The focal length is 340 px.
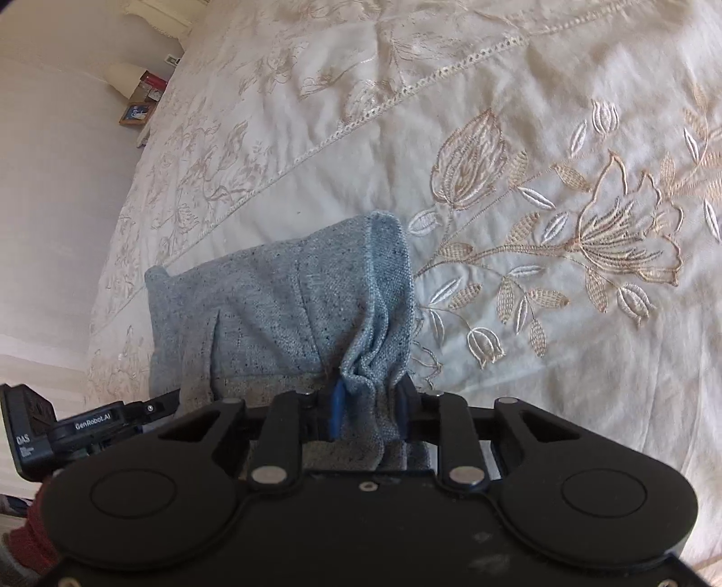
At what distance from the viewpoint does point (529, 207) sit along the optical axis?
0.13m

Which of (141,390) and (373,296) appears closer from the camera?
(373,296)

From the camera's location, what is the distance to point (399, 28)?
8.47 inches

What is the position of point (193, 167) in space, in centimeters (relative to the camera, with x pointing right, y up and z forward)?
(-24.1, 17.9, 39.0)

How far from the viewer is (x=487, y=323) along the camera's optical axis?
5.36 inches

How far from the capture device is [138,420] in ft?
0.72

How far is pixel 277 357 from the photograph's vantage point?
15.0 centimetres

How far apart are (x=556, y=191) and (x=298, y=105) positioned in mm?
241

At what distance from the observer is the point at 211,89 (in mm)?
474

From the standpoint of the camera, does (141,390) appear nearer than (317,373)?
No

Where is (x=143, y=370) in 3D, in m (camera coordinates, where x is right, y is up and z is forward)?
(-0.305, -0.097, 0.372)

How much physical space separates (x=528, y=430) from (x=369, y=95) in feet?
0.76

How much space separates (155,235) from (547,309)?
1.646 feet

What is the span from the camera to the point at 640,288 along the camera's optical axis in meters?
0.10

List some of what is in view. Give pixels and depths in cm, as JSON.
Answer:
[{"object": "pants", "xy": [289, 316], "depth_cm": 15.1}, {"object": "bedspread", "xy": [542, 181], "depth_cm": 12.9}]

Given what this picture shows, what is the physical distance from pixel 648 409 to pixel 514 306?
0.232ft

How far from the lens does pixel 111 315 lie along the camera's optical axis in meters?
0.52

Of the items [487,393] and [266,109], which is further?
[266,109]
